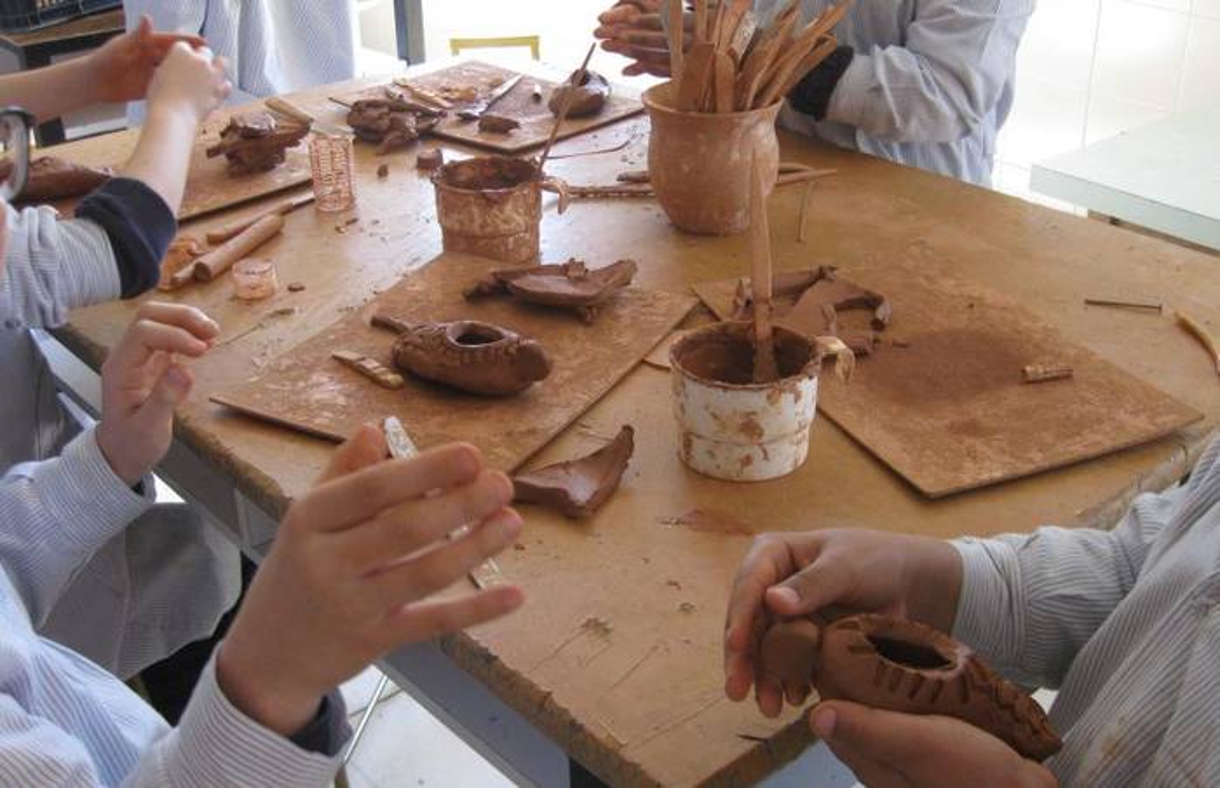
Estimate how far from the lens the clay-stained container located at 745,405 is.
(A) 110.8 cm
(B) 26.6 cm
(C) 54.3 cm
A
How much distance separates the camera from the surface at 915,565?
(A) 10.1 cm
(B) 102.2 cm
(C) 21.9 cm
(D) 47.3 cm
B
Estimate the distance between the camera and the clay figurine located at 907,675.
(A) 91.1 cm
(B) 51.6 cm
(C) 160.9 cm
A
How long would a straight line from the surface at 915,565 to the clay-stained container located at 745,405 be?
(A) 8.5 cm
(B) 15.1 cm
B
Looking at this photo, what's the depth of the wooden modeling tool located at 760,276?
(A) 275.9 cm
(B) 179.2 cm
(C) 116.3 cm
C
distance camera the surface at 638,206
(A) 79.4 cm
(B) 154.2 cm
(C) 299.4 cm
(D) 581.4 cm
B
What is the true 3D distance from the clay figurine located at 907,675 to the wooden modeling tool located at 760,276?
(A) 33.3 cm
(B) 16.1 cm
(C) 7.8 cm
A
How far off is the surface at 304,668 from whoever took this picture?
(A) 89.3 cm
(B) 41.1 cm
A
